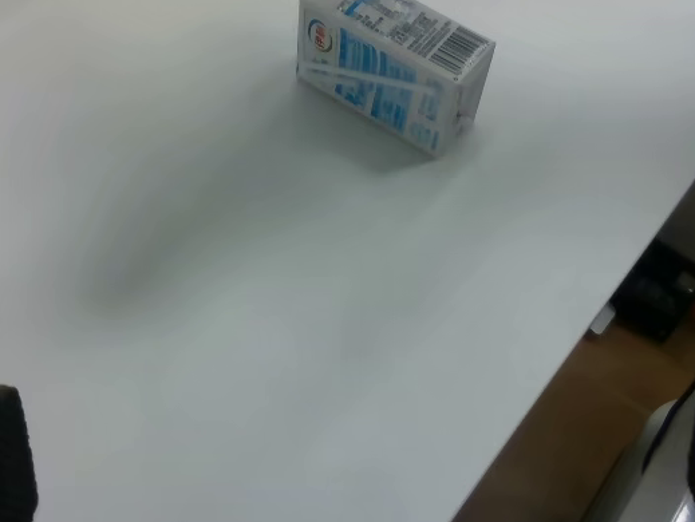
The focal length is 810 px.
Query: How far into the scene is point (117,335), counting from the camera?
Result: It's about 39.9 centimeters away.
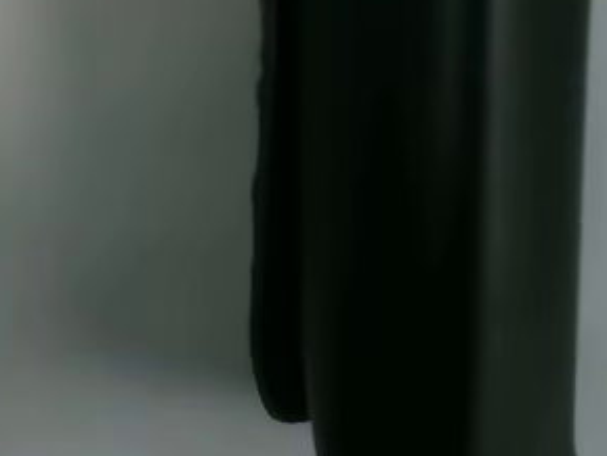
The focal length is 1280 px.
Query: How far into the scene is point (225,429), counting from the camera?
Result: It's about 20.6 centimeters away.
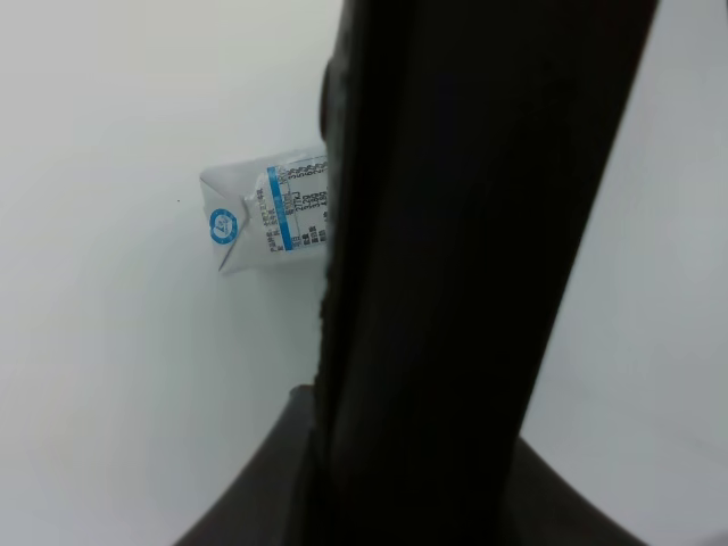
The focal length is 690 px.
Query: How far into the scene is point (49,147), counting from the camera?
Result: It's about 32.3 centimeters away.
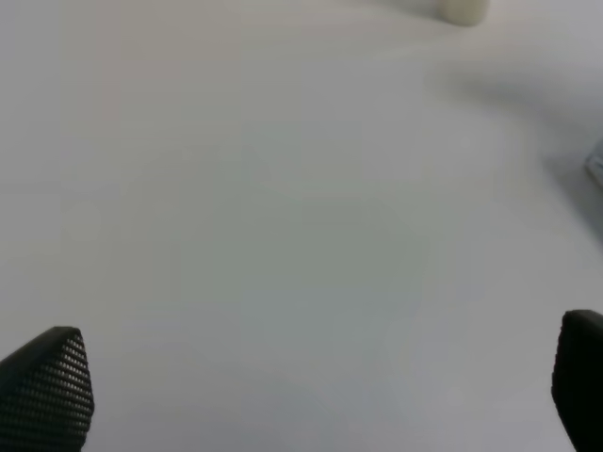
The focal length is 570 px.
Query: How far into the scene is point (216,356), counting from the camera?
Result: It's about 37.1 centimeters away.
